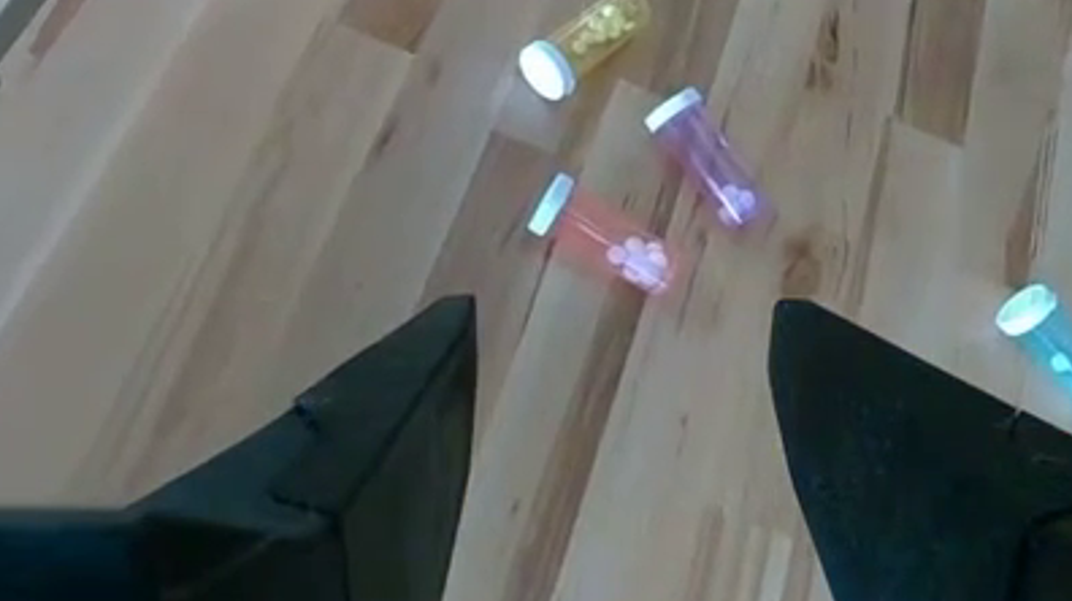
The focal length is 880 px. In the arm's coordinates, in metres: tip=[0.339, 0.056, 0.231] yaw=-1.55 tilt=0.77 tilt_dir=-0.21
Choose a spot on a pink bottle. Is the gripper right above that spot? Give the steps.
Pink bottle: pixel (605, 245)
Where the gripper would land: (451, 487)
Gap right in the picture ≈ 0.060 m
Gap up in the picture ≈ 0.099 m
Picture right, in the arm's axes = (cos(yaw), sin(yaw)) = (cos(-1.55), sin(-1.55)) = (0.021, -1.000)
Picture up, in the arm's axes = (-sin(yaw), cos(yaw)) = (1.000, 0.021)
Move = gap right × picture right + gap up × picture up = 0.060 × (0.021, -1.000) + 0.099 × (1.000, 0.021) = (0.100, -0.058) m
New position = tip + move = (0.339, 0.056) + (0.100, -0.058) = (0.439, -0.002) m
Length of the move = √(0.100² + (-0.058)²) = 0.116 m
Lined up (within 0.02 m)? 0.116 ≥ 0.02, so no
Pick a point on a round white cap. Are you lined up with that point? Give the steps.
Round white cap: pixel (545, 69)
Where the gripper would land: (451, 487)
Gap right in the picture ≈ 0.031 m
Gap up in the picture ≈ 0.171 m
Picture right, in the arm's axes = (cos(yaw), sin(yaw)) = (cos(-1.55), sin(-1.55)) = (0.021, -1.000)
Picture up, in the arm's axes = (-sin(yaw), cos(yaw)) = (1.000, 0.021)
Move = gap right × picture right + gap up × picture up = 0.031 × (0.021, -1.000) + 0.171 × (1.000, 0.021) = (0.172, -0.027) m
New position = tip + move = (0.339, 0.056) + (0.172, -0.027) = (0.511, 0.029) m
Length of the move = √(0.172² + (-0.027)²) = 0.174 m
Lined up (within 0.02 m)? 0.174 ≥ 0.02, so no
